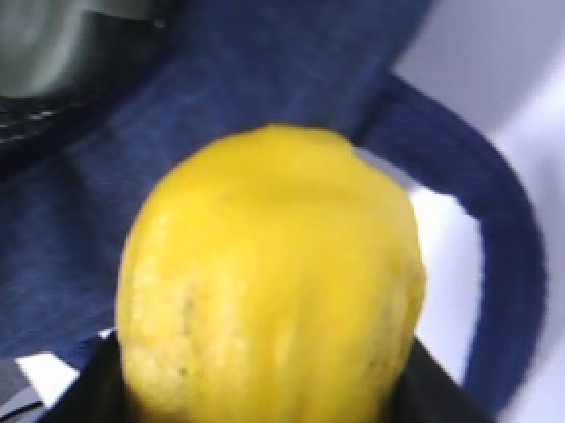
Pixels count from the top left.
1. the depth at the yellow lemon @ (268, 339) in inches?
3.7
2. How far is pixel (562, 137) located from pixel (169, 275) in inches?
4.3
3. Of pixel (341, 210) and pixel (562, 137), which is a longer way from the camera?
pixel (562, 137)
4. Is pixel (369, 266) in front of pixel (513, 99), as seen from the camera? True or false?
True
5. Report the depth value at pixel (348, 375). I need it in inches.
3.8
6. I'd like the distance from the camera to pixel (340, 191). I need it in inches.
4.1
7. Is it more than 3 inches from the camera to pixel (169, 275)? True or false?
True
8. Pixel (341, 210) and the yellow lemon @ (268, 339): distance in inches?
0.8
